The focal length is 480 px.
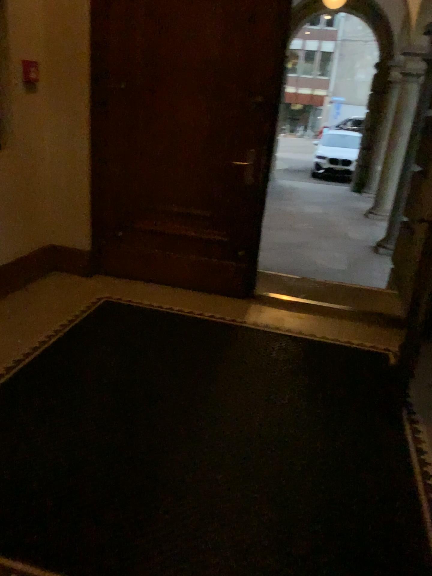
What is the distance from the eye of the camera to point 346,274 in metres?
4.45

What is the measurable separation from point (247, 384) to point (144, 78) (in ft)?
7.37

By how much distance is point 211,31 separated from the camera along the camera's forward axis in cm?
318

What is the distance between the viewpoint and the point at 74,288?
141 inches

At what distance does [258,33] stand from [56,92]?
1.51 meters

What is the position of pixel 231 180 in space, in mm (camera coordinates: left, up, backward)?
(-121, 740, -3459)

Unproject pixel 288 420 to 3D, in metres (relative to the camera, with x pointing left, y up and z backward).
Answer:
(-0.36, -0.68, -2.34)

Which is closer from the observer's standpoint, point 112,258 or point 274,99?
point 274,99

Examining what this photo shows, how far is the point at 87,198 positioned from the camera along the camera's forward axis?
3719 mm

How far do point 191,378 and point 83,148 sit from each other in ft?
6.64

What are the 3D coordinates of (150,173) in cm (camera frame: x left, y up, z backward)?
(49, 82, -359)

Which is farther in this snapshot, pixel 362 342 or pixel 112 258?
pixel 112 258

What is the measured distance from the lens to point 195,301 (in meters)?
3.59

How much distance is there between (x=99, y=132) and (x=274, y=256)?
6.65ft

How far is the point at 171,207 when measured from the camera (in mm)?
3656

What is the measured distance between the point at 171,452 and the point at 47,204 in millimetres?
2412

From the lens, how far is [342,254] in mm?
4953

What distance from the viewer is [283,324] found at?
336 centimetres

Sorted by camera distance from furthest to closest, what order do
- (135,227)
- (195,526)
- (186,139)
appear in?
(135,227) > (186,139) > (195,526)

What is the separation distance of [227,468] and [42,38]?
3050 mm

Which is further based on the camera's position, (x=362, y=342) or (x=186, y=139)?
(x=186, y=139)

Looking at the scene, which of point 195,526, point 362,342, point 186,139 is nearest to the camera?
point 195,526

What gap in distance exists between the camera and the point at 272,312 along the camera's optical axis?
351cm
